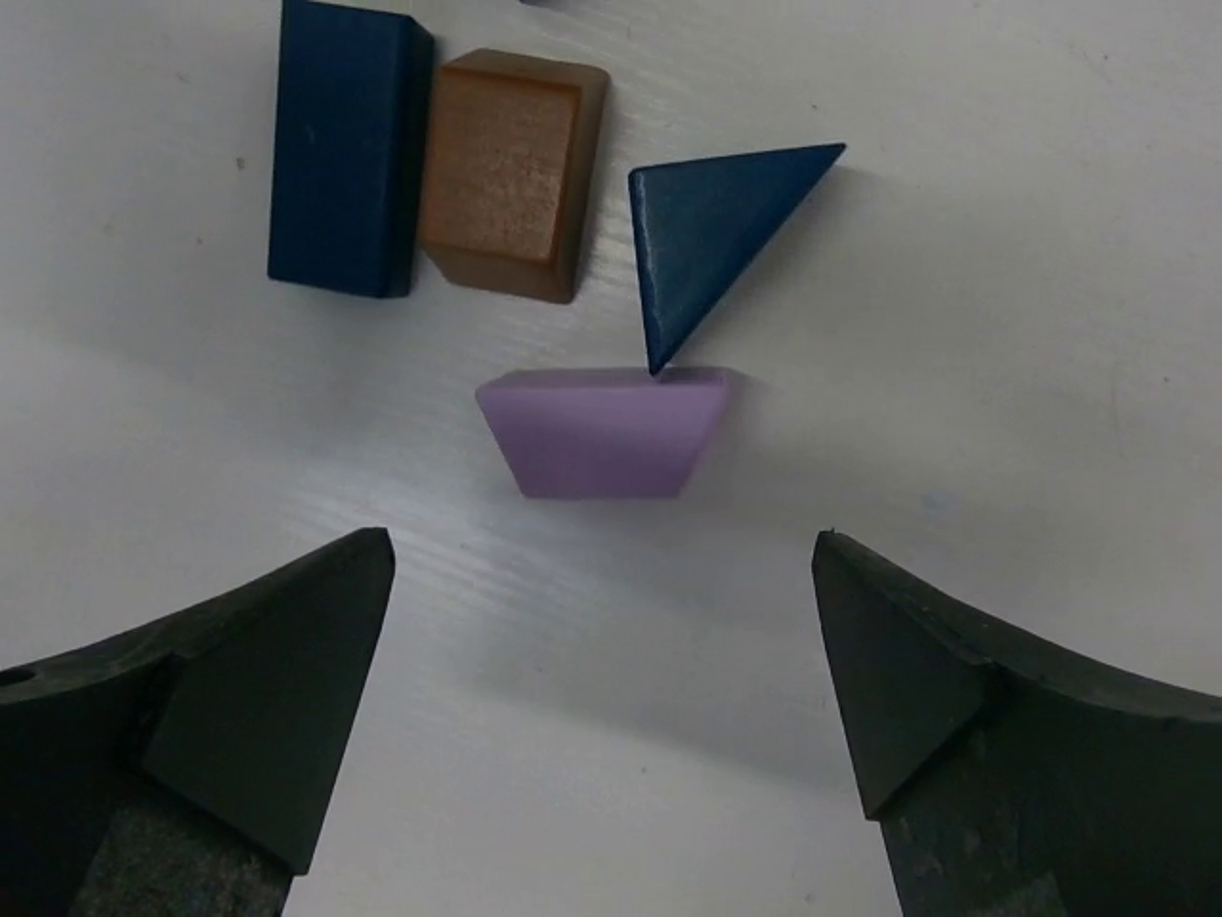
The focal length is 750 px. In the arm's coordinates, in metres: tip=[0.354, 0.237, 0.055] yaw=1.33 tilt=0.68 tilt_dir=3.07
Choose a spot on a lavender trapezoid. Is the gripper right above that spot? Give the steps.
Lavender trapezoid: pixel (604, 432)
Going straight down, the gripper lands at: (626, 497)
Offset right in the picture ≈ 0.000 m
Offset up in the picture ≈ 0.023 m
Picture right, in the arm's axes = (cos(yaw), sin(yaw)) = (cos(1.33), sin(1.33)) = (0.238, 0.971)
Picture up, in the arm's axes = (-sin(yaw), cos(yaw)) = (-0.971, 0.238)
Move = offset right × picture right + offset up × picture up = 0.000 × (0.238, 0.971) + 0.023 × (-0.971, 0.238) = (-0.022, 0.005) m
Goal = tip + move = (0.354, 0.237) + (-0.022, 0.005) = (0.332, 0.242) m
Length of the move = √((-0.022)² + 0.005²) = 0.023 m
Lined up (within 0.02 m)? 0.023 ≥ 0.02, so no
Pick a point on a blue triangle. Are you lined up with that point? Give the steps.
Blue triangle: pixel (715, 220)
Going straight down, the gripper lands at: (626, 497)
Offset right in the picture ≈ 0.021 m
Offset up in the picture ≈ 0.064 m
Picture right, in the arm's axes = (cos(yaw), sin(yaw)) = (cos(1.33), sin(1.33)) = (0.238, 0.971)
Picture up, in the arm's axes = (-sin(yaw), cos(yaw)) = (-0.971, 0.238)
Move = offset right × picture right + offset up × picture up = 0.021 × (0.238, 0.971) + 0.064 × (-0.971, 0.238) = (-0.057, 0.036) m
Goal = tip + move = (0.354, 0.237) + (-0.057, 0.036) = (0.297, 0.273) m
Length of the move = √((-0.057)² + 0.036²) = 0.067 m
Lined up (within 0.02 m)? 0.067 ≥ 0.02, so no
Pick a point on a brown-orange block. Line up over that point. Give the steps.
Brown-orange block: pixel (503, 172)
Going straight down, the gripper lands at: (626, 497)
Offset right in the picture ≈ -0.021 m
Offset up in the picture ≈ 0.073 m
Picture right, in the arm's axes = (cos(yaw), sin(yaw)) = (cos(1.33), sin(1.33)) = (0.238, 0.971)
Picture up, in the arm's axes = (-sin(yaw), cos(yaw)) = (-0.971, 0.238)
Move = offset right × picture right + offset up × picture up = -0.021 × (0.238, 0.971) + 0.073 × (-0.971, 0.238) = (-0.076, -0.003) m
Goal = tip + move = (0.354, 0.237) + (-0.076, -0.003) = (0.278, 0.234) m
Length of the move = √((-0.076)² + (-0.003)²) = 0.076 m
Lined up already (within 0.02 m)? 0.076 ≥ 0.02, so no
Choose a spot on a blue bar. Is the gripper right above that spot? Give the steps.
Blue bar: pixel (344, 144)
Going straight down, the gripper lands at: (626, 497)
Offset right in the picture ≈ -0.059 m
Offset up in the picture ≈ 0.081 m
Picture right, in the arm's axes = (cos(yaw), sin(yaw)) = (cos(1.33), sin(1.33)) = (0.238, 0.971)
Picture up, in the arm's axes = (-sin(yaw), cos(yaw)) = (-0.971, 0.238)
Move = offset right × picture right + offset up × picture up = -0.059 × (0.238, 0.971) + 0.081 × (-0.971, 0.238) = (-0.093, -0.038) m
Goal = tip + move = (0.354, 0.237) + (-0.093, -0.038) = (0.261, 0.199) m
Length of the move = √((-0.093)² + (-0.038)²) = 0.100 m
Lined up (within 0.02 m)? 0.100 ≥ 0.02, so no
